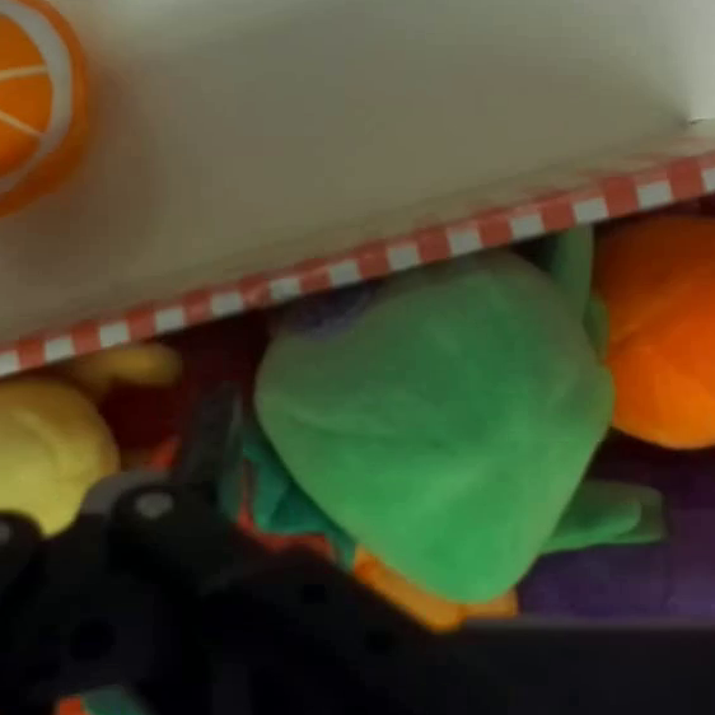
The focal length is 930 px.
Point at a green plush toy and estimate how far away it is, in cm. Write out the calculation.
Position in the image: (431, 395)
Opposite edges: (293, 476), (612, 393)
Size in the image = sqrt((612 - 293)**2 + (476 - 393)**2) = 330 px
True size ~ 6.4 cm
Distance from the camera = focal length * true size / size in the image = 930 * 6.4 / 330 = 18.0 cm
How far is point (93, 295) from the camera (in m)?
0.270
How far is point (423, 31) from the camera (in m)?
0.239
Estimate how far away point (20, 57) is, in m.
0.209
